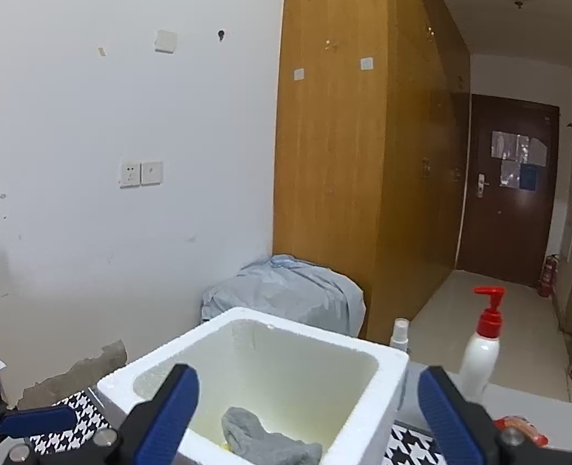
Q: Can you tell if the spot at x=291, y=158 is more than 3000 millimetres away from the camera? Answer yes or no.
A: no
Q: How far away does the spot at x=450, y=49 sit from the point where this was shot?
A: About 221.0 centimetres.
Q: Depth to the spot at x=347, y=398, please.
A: Around 26.0 centimetres.
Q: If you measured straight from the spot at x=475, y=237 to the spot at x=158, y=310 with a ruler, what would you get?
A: That's roughly 334.3 centimetres.
